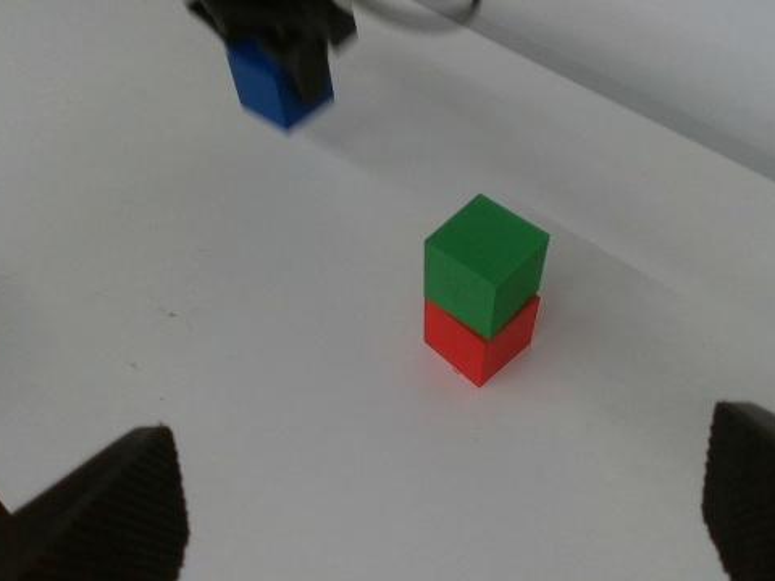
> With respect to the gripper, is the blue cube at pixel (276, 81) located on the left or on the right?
Left, no doubt.
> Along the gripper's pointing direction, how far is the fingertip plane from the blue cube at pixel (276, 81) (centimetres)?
About 42.3 centimetres along the axis.
